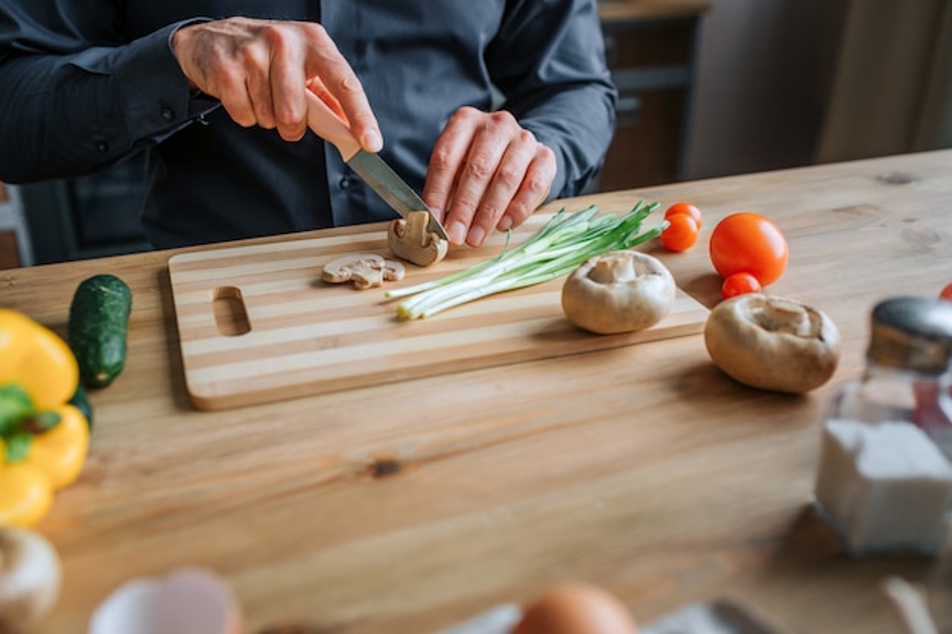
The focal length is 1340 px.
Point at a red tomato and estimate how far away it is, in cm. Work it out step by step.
Location: (748, 248)
Edges: (710, 233), (785, 262)
Span in the image = √((785 − 710)² + (262 − 233)²) = 80 px
True span ≈ 5.9 cm
Depth = focal length × true span / span in the image = 1340 × 5.9 / 80 = 98.8 cm
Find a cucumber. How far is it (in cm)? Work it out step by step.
Location: (99, 329)
Edges: (96, 386), (104, 274)
Span in the image = √((104 − 96)² + (386 − 274)²) = 112 px
True span ≈ 7.4 cm
Depth = focal length × true span / span in the image = 1340 × 7.4 / 112 = 88.5 cm
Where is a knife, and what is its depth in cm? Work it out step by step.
Location: (367, 163)
Edges: (307, 104), (447, 239)
Span in the image = √((447 − 307)² + (239 − 104)²) = 194 px
True span ≈ 14.9 cm
Depth = focal length × true span / span in the image = 1340 × 14.9 / 194 = 102.9 cm
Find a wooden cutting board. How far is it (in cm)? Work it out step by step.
Location: (352, 327)
Edges: (178, 323), (703, 318)
Span in the image = √((703 − 178)² + (323 − 318)²) = 525 px
True span ≈ 36.4 cm
Depth = focal length × true span / span in the image = 1340 × 36.4 / 525 = 92.9 cm
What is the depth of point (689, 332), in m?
0.935
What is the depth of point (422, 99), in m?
1.240
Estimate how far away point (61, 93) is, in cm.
111.5
